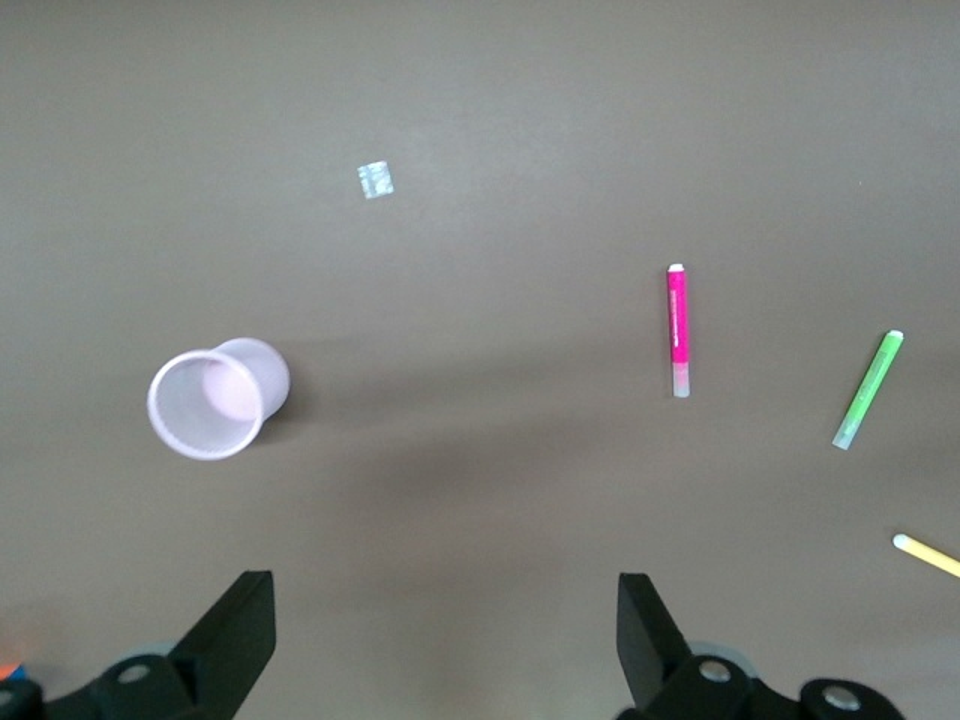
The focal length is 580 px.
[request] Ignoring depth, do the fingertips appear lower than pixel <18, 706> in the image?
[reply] No.
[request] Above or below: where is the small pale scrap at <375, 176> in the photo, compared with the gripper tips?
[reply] In the photo, the small pale scrap at <375, 176> is above the gripper tips.
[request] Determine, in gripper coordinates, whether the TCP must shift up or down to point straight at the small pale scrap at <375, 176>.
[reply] Shift up.
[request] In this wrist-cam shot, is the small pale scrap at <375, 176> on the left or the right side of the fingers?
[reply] left
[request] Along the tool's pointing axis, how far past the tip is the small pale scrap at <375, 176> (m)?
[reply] Close to 0.382 meters.
